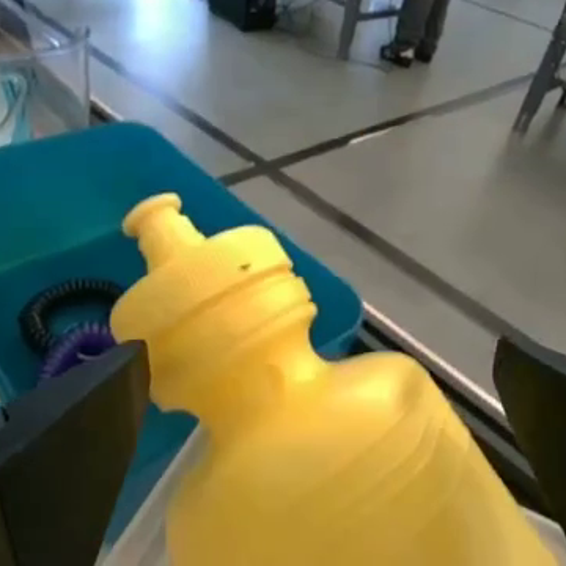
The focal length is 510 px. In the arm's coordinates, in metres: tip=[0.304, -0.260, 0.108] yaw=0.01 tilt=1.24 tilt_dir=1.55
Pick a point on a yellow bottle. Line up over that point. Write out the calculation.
Yellow bottle: pixel (341, 478)
Going straight down, the gripper lands at: (333, 371)
Offset right in the picture ≈ 0.001 m
Offset up in the picture ≈ -0.023 m
Picture right, in the arm's axes = (cos(yaw), sin(yaw)) = (cos(0.01), sin(0.01)) = (1.000, 0.010)
Picture up, in the arm's axes = (-sin(yaw), cos(yaw)) = (-0.010, 1.000)
Move = offset right × picture right + offset up × picture up = 0.001 × (1.000, 0.010) + (-0.023) × (-0.010, 1.000) = (0.001, -0.023) m
Target = tip + move = (0.304, -0.260) + (0.001, -0.023) = (0.305, -0.283) m
Length of the move = √(0.001² + (-0.023)²) = 0.023 m
Lined up before moving (within 0.02 m)? 0.023 ≥ 0.02, so no
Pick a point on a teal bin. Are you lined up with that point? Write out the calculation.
Teal bin: pixel (13, 211)
Going straight down, the gripper lands at: (333, 371)
Offset right in the picture ≈ -0.151 m
Offset up in the picture ≈ 0.164 m
Picture right, in the arm's axes = (cos(yaw), sin(yaw)) = (cos(0.01), sin(0.01)) = (1.000, 0.010)
Picture up, in the arm's axes = (-sin(yaw), cos(yaw)) = (-0.010, 1.000)
Move = offset right × picture right + offset up × picture up = -0.151 × (1.000, 0.010) + 0.164 × (-0.010, 1.000) = (-0.153, 0.162) m
Target = tip + move = (0.304, -0.260) + (-0.153, 0.162) = (0.151, -0.098) m
Length of the move = √((-0.153)² + 0.162²) = 0.223 m
Lined up (within 0.02 m)? 0.223 ≥ 0.02, so no
